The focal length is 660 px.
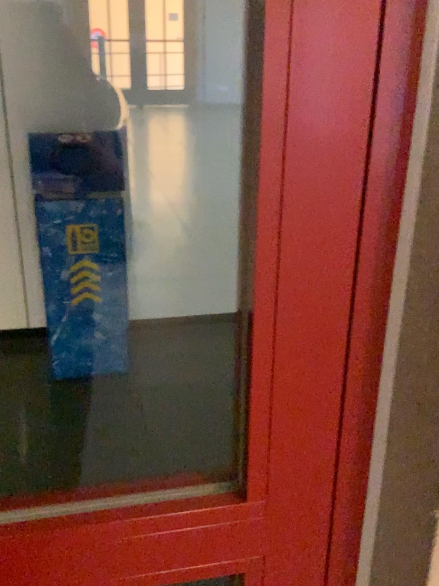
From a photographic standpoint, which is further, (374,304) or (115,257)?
(115,257)

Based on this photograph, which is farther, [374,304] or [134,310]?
[134,310]

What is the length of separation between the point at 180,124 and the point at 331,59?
2.76 metres

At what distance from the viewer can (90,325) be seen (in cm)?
289

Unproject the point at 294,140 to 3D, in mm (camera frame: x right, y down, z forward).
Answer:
(60, -123, 532)

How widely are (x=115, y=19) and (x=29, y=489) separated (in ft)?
6.60

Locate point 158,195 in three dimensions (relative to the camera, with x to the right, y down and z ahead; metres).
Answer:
(-0.30, -0.48, 3.29)

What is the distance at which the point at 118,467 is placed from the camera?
2461mm

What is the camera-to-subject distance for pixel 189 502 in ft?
2.15

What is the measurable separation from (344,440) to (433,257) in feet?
0.66

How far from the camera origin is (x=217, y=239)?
11.5 feet

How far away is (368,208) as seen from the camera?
0.57 metres

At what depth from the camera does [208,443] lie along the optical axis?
2652mm

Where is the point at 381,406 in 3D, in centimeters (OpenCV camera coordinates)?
(16, 11, 66)

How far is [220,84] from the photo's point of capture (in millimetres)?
3184

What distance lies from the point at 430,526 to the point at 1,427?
2.31m

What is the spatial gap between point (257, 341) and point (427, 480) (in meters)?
0.21

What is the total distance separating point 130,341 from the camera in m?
3.40

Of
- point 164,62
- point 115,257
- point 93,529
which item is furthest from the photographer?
point 164,62

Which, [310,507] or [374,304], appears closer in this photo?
[374,304]

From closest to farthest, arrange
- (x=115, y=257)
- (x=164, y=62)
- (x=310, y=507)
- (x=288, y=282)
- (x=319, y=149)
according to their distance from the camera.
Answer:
(x=319, y=149)
(x=288, y=282)
(x=310, y=507)
(x=115, y=257)
(x=164, y=62)

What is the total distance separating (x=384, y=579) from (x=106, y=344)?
233cm

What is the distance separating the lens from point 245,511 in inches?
26.1
